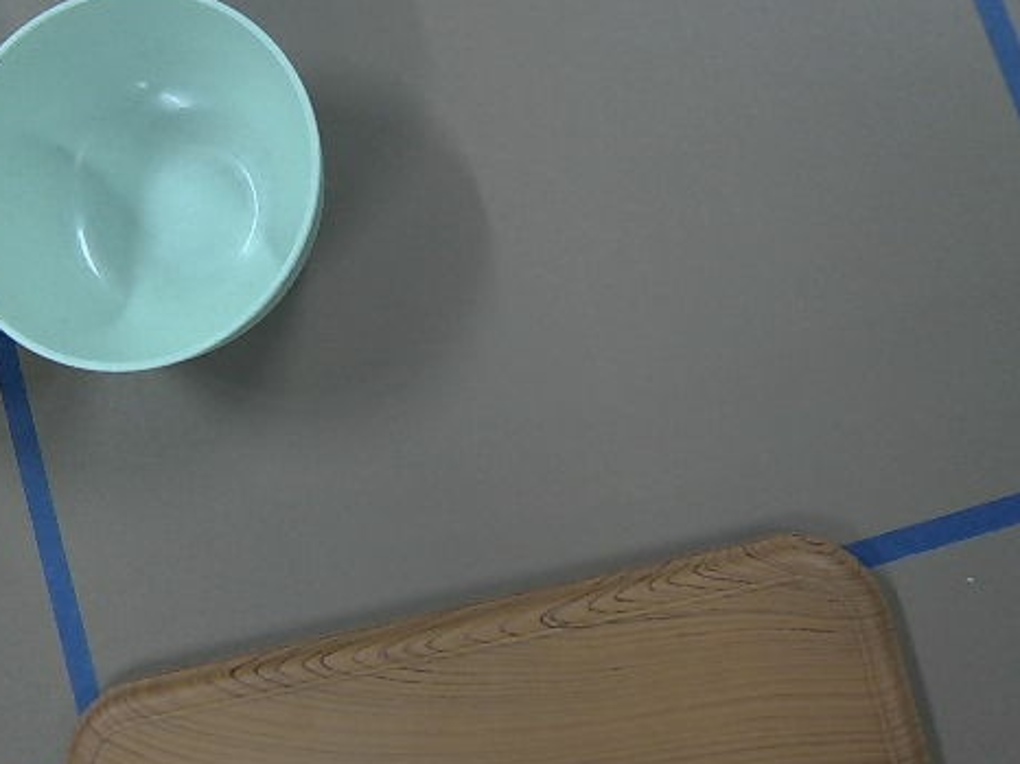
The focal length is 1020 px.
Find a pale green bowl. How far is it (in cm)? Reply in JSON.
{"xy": [132, 180], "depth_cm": 39.3}
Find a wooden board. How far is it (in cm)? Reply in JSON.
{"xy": [497, 725], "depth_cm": 35.3}
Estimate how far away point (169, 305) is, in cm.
38.4
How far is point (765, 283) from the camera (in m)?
0.38
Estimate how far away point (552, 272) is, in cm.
38.6
